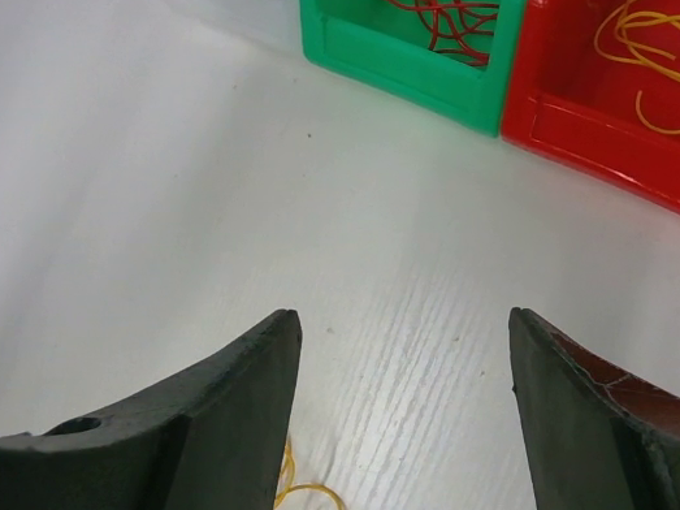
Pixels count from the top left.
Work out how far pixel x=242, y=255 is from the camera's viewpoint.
Around 339 mm

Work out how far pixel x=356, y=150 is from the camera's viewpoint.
Around 321 mm

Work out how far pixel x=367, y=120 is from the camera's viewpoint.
Around 322 mm

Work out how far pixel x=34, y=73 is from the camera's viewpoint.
Around 454 mm

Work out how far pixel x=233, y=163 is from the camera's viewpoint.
Around 356 mm

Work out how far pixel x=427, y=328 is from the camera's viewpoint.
Around 282 mm

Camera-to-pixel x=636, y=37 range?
Around 260 mm

